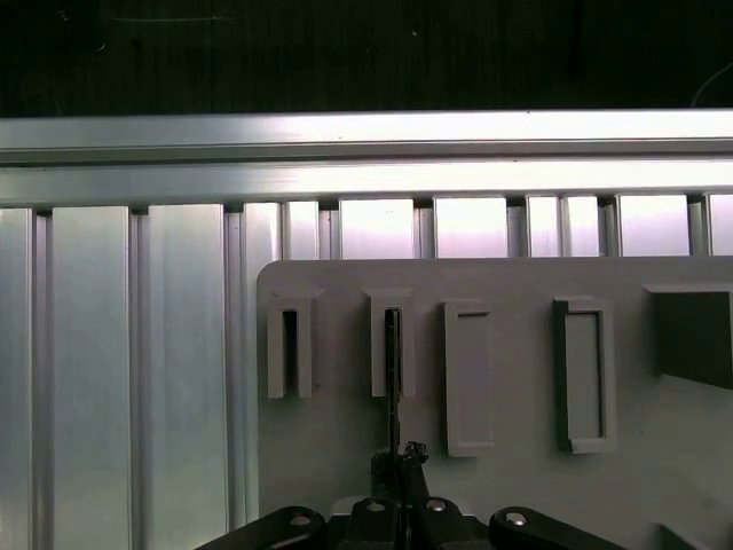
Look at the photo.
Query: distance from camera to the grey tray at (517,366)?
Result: 183 mm.
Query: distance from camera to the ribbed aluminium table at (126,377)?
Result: 184 mm.
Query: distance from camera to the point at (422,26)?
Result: 1022 mm.
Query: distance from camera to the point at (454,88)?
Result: 1017 mm.
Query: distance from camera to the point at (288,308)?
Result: 159 mm.
